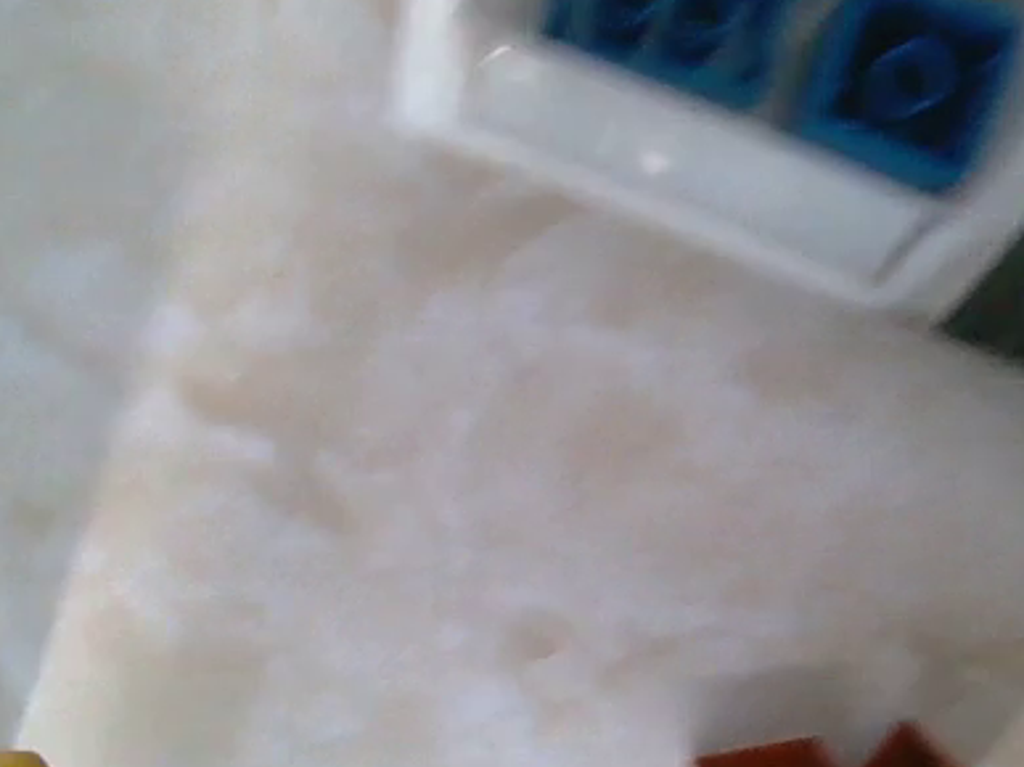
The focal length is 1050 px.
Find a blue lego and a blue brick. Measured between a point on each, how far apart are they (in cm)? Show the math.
Blue lego: at (916, 56), depth ≈ 20.1 cm
Blue brick: at (681, 9), depth ≈ 21.8 cm
Difference across the image ≈ 4.7 cm
Depth difference = 21.8 - 20.1 = 1.7 cm
Total distance = √(difference across the image² + depth difference²) = √(4.7² + 1.7²) = 5.0 cm
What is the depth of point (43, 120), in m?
0.237
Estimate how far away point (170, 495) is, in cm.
24.5
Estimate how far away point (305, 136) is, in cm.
23.9
